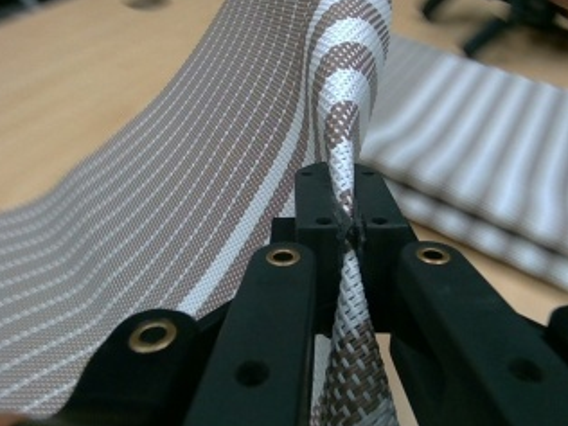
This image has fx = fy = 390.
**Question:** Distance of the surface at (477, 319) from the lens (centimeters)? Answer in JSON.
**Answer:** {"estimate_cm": 5.9}

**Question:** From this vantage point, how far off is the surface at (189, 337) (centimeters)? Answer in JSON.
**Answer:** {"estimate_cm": 6.2}

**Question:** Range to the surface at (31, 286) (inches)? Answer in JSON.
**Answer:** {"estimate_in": 8.8}

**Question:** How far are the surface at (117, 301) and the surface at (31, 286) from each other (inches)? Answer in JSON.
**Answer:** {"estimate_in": 2.0}

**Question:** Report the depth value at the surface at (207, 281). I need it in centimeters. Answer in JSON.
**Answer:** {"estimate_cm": 21.3}

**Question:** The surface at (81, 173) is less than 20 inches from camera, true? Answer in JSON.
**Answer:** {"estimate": true}

